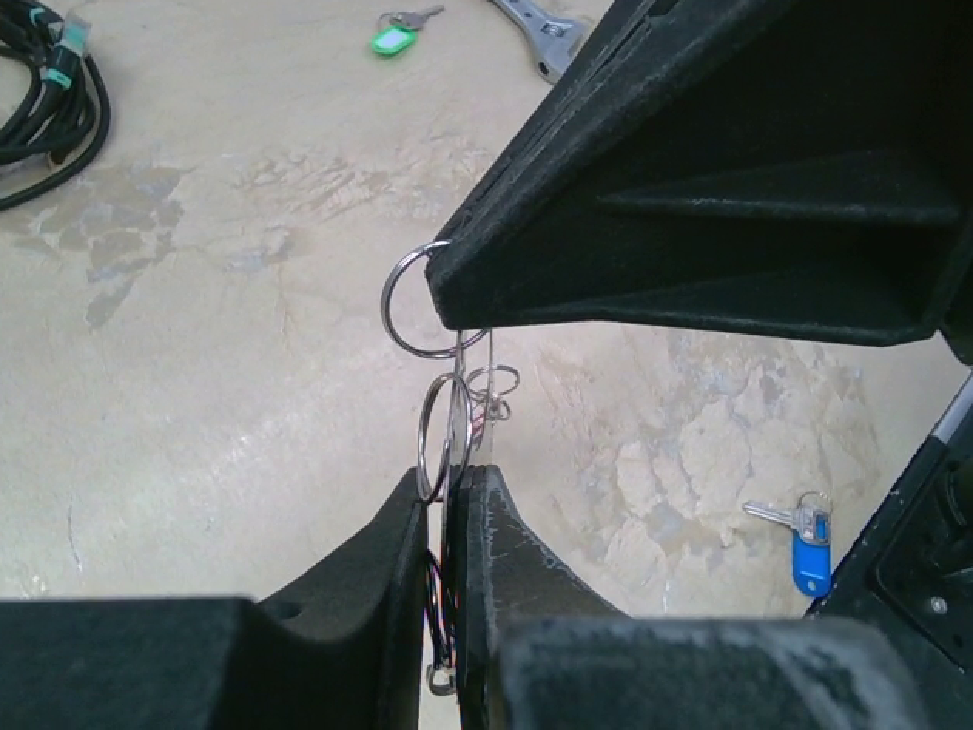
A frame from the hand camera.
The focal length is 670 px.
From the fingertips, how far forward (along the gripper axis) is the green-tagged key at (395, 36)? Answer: about 43.6cm
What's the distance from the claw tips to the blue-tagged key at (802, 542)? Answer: about 30.6cm
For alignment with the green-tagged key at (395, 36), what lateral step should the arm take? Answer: left 6.4cm
